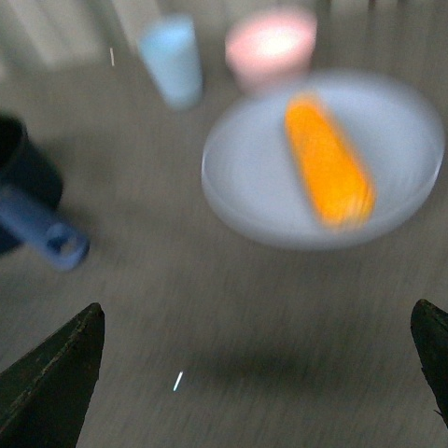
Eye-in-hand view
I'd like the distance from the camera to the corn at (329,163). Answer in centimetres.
31.4 centimetres
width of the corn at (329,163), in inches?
2.0 inches
